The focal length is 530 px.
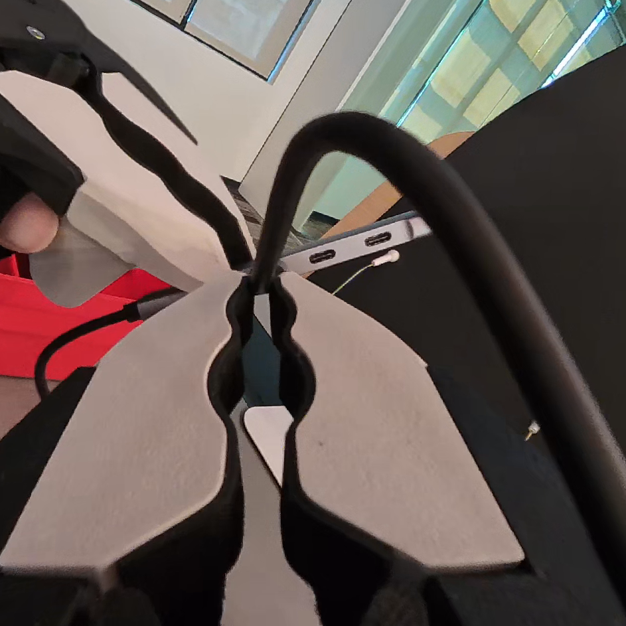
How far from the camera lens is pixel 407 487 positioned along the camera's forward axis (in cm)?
7.6

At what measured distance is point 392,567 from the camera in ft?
0.216

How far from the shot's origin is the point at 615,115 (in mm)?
480

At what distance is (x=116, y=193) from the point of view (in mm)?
143

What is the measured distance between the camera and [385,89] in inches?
141.91

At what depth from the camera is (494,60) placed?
15.321ft

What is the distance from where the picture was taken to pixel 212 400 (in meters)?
0.090
